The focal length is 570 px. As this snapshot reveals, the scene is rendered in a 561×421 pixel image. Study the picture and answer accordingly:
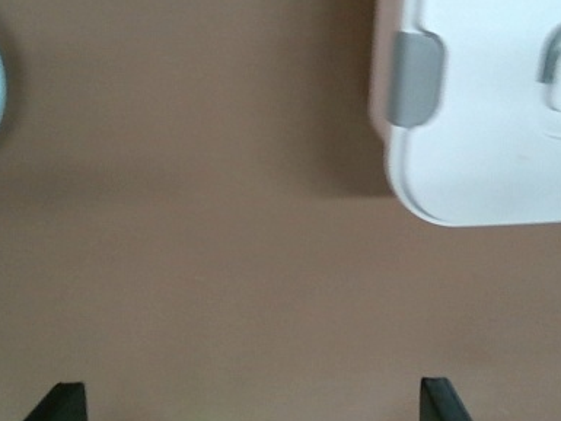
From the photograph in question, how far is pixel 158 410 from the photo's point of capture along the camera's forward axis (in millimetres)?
656

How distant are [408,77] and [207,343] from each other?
15.00 inches

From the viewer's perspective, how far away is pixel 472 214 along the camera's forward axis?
0.439 meters

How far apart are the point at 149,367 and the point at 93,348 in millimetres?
63

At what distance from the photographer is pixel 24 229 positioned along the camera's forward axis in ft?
1.773

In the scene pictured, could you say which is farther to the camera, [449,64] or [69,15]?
[69,15]

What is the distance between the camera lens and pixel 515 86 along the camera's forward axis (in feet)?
1.304

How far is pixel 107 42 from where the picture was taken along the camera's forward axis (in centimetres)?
48.0

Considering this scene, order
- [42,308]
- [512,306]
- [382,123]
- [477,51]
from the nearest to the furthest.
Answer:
[477,51], [382,123], [42,308], [512,306]

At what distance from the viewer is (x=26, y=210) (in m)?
0.533

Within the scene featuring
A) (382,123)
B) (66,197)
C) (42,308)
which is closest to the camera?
(382,123)

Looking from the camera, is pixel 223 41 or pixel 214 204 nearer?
pixel 223 41

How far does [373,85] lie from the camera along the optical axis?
51.0 centimetres

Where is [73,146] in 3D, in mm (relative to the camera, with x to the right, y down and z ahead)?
(-188, -59, 514)

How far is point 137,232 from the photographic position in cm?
55.9

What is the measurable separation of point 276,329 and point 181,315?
0.106 m

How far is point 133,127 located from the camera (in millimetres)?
515

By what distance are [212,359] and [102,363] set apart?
0.382ft

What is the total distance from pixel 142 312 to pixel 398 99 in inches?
14.17

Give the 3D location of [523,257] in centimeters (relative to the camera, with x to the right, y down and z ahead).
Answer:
(28.0, 5.3, 64.6)

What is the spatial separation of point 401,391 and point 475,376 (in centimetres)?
9.8

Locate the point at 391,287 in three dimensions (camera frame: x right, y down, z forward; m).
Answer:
(0.124, 0.086, 0.635)

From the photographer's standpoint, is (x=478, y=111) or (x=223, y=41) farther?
(x=223, y=41)
